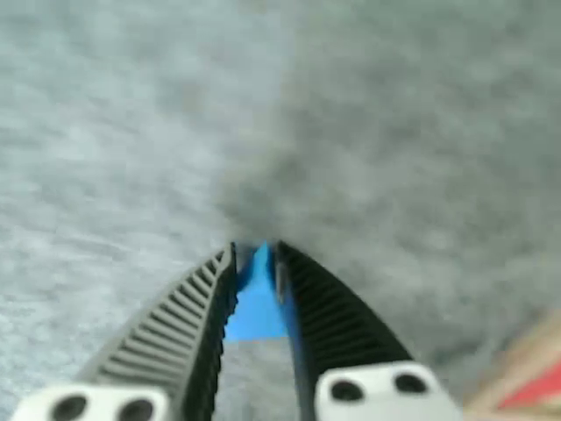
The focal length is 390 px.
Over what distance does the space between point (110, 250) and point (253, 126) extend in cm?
5.8

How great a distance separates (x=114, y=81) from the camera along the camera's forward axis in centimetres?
8.3

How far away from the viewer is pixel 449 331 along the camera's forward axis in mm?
129

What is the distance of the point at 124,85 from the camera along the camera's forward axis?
83 mm

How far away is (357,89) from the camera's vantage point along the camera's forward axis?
0.268 ft

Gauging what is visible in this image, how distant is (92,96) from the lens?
85 mm

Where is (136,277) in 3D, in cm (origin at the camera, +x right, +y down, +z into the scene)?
(-4.3, 1.9, 12.0)

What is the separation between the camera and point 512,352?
5.28 inches

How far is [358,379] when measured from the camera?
73 mm

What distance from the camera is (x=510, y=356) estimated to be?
0.135 metres

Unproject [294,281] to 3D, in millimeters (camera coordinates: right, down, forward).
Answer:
(4, 18, 105)

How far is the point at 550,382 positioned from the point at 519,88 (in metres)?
0.108

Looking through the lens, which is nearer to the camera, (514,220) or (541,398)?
(514,220)

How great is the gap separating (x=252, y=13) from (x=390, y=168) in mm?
45

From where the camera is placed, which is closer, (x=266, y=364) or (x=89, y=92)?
(x=89, y=92)

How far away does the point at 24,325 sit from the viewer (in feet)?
0.455

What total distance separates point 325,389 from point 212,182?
53 millimetres

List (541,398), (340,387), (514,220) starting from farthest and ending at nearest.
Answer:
(541,398)
(514,220)
(340,387)

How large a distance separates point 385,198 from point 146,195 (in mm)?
60

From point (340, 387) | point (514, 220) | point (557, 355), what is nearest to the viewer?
point (340, 387)

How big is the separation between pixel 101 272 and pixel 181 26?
0.253ft

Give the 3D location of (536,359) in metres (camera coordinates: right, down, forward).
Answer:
(0.082, 0.046, 0.127)
